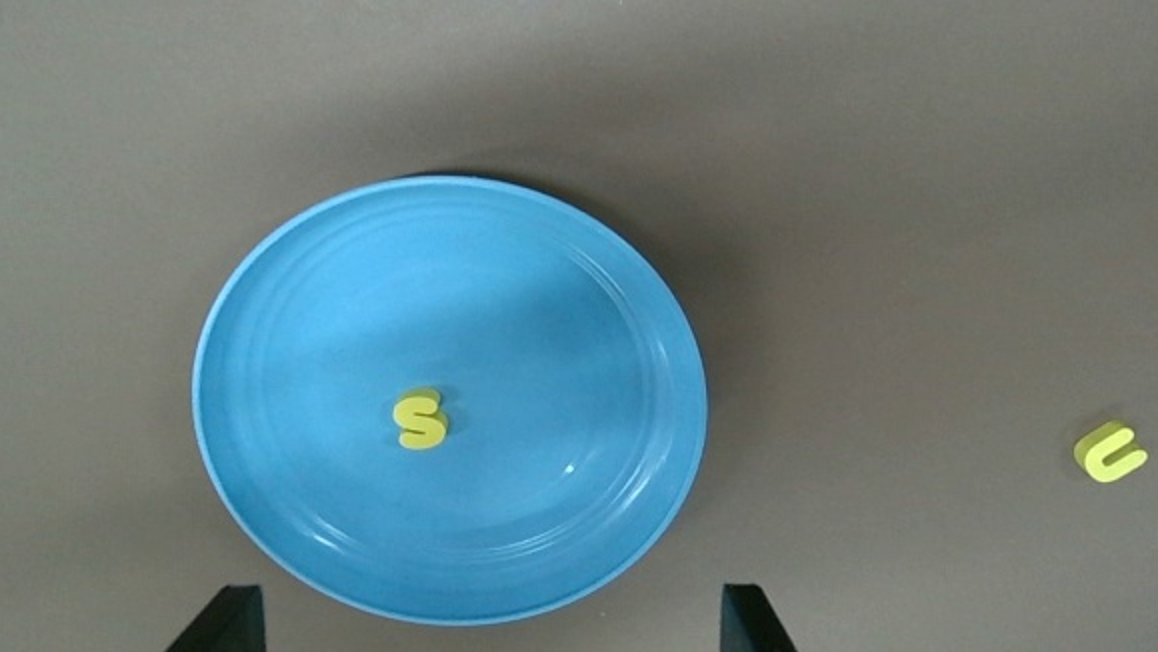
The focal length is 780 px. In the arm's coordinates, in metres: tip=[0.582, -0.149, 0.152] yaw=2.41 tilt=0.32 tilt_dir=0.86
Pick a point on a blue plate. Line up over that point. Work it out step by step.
Blue plate: at (483, 291)
Spot straight below the gripper: (513, 316)
Gap right in the picture ≈ -0.011 m
Gap up in the picture ≈ 0.010 m
Picture right, in the arm's axes = (cos(yaw), sin(yaw)) = (cos(2.41), sin(2.41)) = (-0.744, 0.668)
Picture up, in the arm's axes = (-sin(yaw), cos(yaw)) = (-0.668, -0.744)
Move = gap right × picture right + gap up × picture up = -0.011 × (-0.744, 0.668) + 0.010 × (-0.668, -0.744) = (0.002, -0.015) m
Target = tip + move = (0.582, -0.149) + (0.002, -0.015) = (0.584, -0.164) m
Length of the move = √(0.002² + (-0.015)²) = 0.015 m
Already lined up (within 0.02 m)? 0.015 < 0.02, so yes
